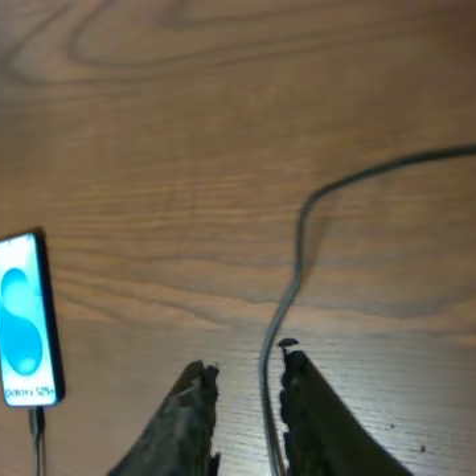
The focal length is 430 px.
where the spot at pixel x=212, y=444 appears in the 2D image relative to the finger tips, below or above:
Below.
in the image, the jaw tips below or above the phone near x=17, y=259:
Below.
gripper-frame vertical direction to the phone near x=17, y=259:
Down.
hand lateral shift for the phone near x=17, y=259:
20.3 centimeters to the left.
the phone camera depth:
39.9 centimeters.
